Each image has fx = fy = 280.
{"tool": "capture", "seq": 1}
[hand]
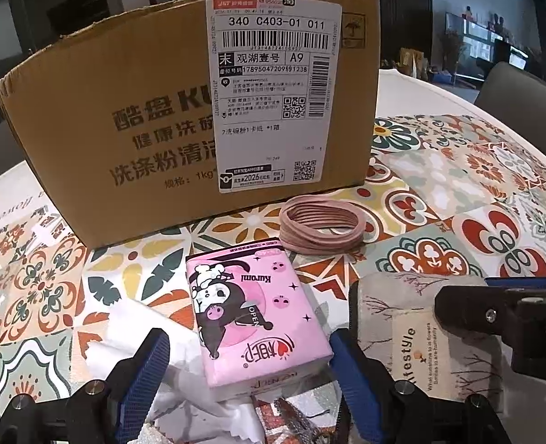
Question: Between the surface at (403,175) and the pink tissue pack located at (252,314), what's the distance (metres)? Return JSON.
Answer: {"result_m": 0.192}

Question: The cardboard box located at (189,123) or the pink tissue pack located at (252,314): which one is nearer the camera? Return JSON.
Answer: {"result": "pink tissue pack"}

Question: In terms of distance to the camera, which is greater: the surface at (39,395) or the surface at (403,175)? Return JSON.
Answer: {"result": "surface at (403,175)"}

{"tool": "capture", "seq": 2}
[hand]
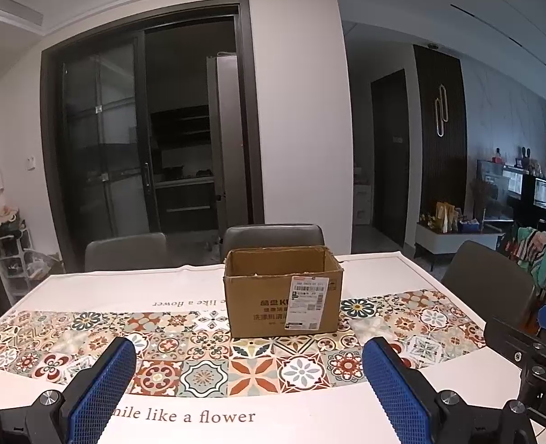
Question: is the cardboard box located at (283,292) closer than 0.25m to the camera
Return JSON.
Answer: {"result": false}

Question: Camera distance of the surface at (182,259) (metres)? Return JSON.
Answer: {"result_m": 2.776}

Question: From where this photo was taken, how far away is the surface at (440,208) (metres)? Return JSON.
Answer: {"result_m": 2.388}

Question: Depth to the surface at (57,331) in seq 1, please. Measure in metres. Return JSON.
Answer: {"result_m": 0.132}

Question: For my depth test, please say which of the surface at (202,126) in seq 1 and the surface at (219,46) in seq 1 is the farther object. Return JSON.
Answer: {"result": "surface at (202,126) in seq 1"}

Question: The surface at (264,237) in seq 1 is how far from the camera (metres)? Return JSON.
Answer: {"result_m": 0.181}

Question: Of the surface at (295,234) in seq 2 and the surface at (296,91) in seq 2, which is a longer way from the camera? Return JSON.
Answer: {"result": "surface at (296,91) in seq 2"}

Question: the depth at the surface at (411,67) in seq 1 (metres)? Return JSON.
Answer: {"result_m": 1.845}

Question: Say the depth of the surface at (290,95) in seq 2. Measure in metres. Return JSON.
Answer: {"result_m": 1.569}

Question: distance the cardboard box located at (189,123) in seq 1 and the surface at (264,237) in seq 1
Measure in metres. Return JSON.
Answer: {"result_m": 0.085}

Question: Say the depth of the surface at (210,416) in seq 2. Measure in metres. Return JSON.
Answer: {"result_m": 0.348}

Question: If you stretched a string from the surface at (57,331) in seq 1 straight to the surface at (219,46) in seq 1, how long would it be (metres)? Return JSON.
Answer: {"result_m": 0.196}

